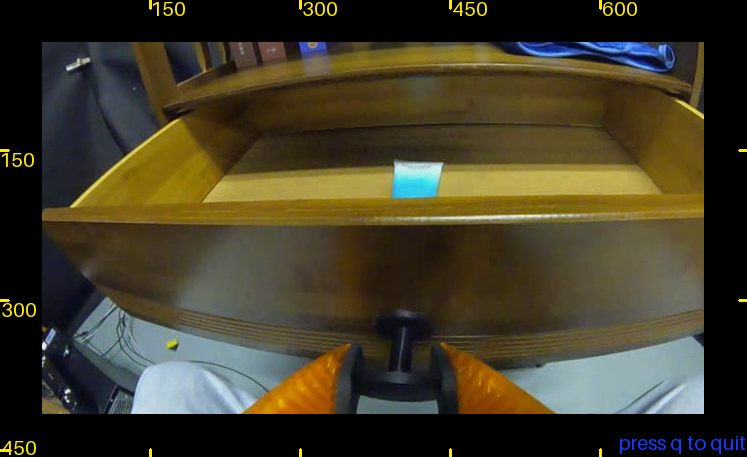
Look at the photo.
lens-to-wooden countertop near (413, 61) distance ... 246 millimeters
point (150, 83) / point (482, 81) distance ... 359 millimeters
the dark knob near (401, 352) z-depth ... 124 millimeters
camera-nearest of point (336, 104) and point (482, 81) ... point (482, 81)
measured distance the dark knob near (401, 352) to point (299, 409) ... 52 millimeters
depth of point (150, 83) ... 249 millimeters
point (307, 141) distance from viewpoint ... 391 millimeters
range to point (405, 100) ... 360 millimeters
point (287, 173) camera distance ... 338 millimeters
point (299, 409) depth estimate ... 85 millimeters
